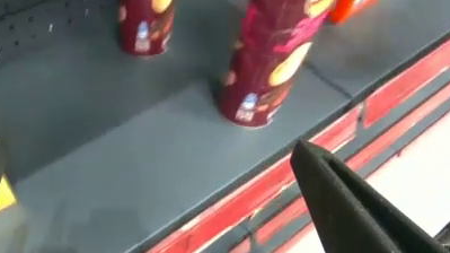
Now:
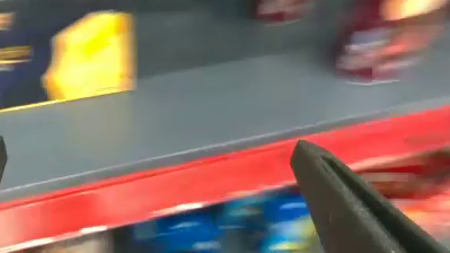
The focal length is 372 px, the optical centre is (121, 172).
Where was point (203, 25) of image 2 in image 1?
[78, 70]
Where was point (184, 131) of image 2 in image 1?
[90, 245]
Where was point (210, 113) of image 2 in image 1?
[109, 211]
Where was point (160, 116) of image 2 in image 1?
[63, 229]
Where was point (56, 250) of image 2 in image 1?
out of view
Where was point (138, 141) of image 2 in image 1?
out of view
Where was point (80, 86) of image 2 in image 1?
out of view
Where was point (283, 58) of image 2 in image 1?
[165, 108]
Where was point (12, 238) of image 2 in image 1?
out of view
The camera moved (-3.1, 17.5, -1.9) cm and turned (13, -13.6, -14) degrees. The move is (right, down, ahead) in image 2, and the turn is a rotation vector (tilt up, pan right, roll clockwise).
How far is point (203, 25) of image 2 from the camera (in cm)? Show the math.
In image 1: (78, 70)
Lens distortion: small
Corrected for the turn = (78, 70) rotated by (-13, 13.6, 14) degrees = (181, 160)
Disparity in y = 160 - 25 = 135 px
Pixels from centre = 160 - 172 = -12 px
Depth = (focal length × move down - pixels from centre × move ahead) / disparity = (372 × 17.5 - (-12) × (-1.9)) / 135 = (6510 - 22.8) / 135 = 6487.2 / 135 = 48.1 cm
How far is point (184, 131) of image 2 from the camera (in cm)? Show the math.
In image 1: (90, 245)
Lens distortion: small
Corrected for the turn = (90, 245) rotated by (-13, 13.6, 14) degrees = (150, 339)
Disparity in y = 339 - 131 = 208 px
Pixels from centre = 339 - 172 = 167 px
Depth = (focal length × move down - pixels from centre × move ahead) / disparity = (372 × 17.5 - 167 × (-1.9)) / 208 = (6510 - (-317.3)) / 208 = 6827.3 / 208 = 32.8 cm
